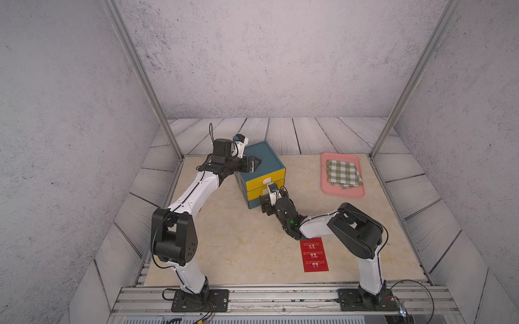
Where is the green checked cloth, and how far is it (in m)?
(342, 174), 1.125 m
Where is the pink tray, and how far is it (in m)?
(358, 191), 1.064 m
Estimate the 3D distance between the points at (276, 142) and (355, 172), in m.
0.47
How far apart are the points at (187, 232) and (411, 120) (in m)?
1.05
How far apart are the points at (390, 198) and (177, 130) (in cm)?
121.8
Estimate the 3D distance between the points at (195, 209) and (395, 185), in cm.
101.4
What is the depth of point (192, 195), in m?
0.54
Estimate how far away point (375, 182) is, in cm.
111.0
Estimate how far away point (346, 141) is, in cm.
120.2
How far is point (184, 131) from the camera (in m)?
1.14
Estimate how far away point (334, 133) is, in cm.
116.1
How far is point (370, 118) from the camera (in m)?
1.08
